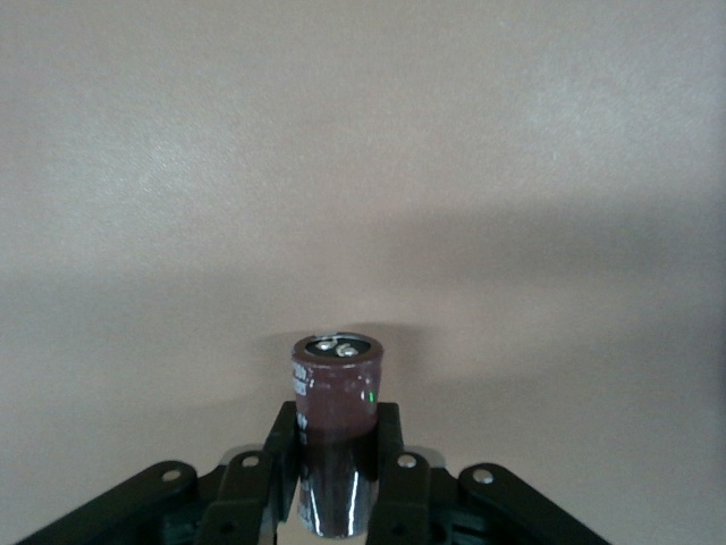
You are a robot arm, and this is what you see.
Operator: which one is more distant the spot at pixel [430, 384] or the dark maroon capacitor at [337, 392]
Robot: The spot at pixel [430, 384].
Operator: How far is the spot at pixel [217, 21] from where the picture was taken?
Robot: Approximately 16.1cm.
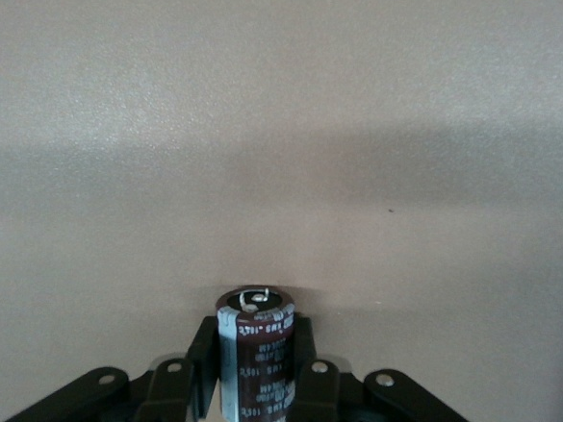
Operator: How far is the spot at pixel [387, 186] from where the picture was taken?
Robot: Approximately 14.9cm.
